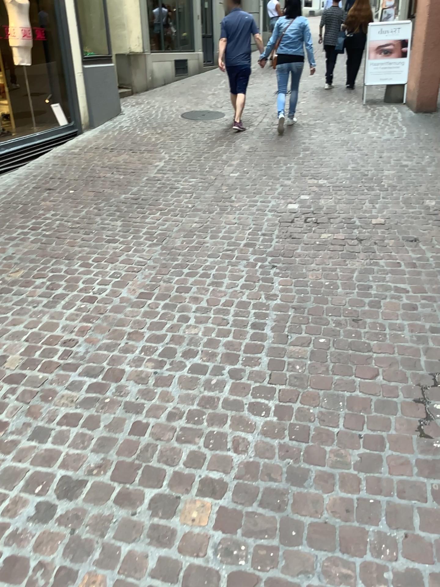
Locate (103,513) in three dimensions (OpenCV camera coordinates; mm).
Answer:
(-406, 793, 1706)

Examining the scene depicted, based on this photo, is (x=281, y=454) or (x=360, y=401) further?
(x=360, y=401)

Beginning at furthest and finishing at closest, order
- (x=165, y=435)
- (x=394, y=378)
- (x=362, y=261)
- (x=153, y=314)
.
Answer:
(x=362, y=261) > (x=153, y=314) > (x=394, y=378) > (x=165, y=435)

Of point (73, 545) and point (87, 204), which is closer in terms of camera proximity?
point (73, 545)

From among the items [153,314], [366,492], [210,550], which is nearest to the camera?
[210,550]

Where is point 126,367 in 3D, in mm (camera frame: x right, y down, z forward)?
(-464, 398, 2428)

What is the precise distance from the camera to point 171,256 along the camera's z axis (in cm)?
350

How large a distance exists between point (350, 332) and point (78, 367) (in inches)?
56.1

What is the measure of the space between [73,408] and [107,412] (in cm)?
17

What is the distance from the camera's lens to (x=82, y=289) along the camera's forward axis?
313 centimetres

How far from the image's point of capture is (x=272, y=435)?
6.53ft

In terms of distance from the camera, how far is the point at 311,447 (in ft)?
6.33

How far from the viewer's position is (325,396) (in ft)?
7.14

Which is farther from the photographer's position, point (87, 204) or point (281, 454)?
point (87, 204)

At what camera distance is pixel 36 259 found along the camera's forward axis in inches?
139

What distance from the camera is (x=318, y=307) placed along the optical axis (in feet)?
9.27

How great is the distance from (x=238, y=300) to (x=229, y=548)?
61.2 inches

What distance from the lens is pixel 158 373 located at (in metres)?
2.37

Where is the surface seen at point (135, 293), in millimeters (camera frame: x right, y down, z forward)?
(-527, 40, 3059)

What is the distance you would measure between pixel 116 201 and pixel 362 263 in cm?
238

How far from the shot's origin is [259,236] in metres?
3.74

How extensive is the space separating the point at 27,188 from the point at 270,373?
3.74m

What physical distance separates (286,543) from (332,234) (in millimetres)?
2533
